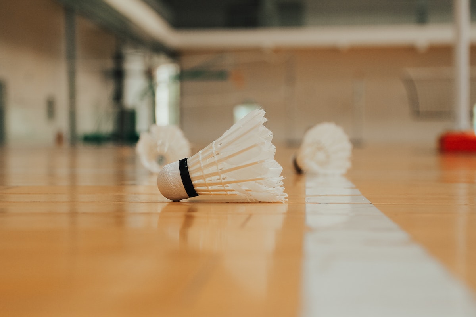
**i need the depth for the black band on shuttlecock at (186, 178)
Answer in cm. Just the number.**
56

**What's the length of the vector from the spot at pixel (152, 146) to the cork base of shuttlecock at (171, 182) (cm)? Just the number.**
26

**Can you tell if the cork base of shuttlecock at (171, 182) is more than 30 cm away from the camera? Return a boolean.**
True

